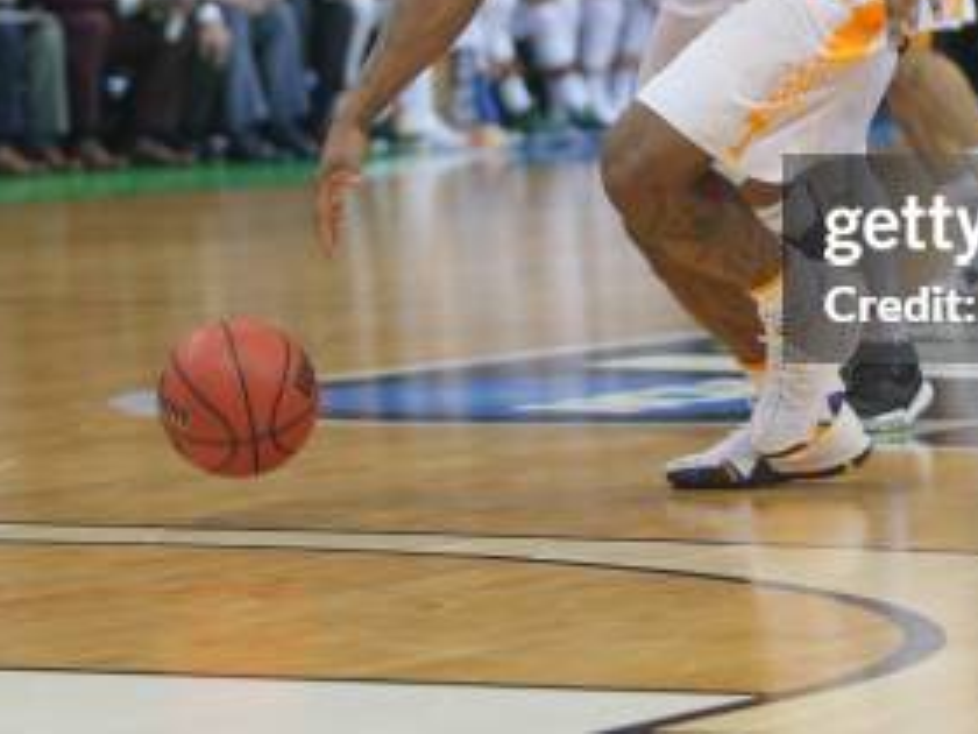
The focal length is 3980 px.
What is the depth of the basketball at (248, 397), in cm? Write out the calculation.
Edge pixels: (156, 397), (319, 397)
Physical span ≈ 30.5 cm
Span in the image = 319 - 156 = 163 px
Distance = focal length * physical span / span in the image = 3980 * 30.5 / 163 = 744.7 cm
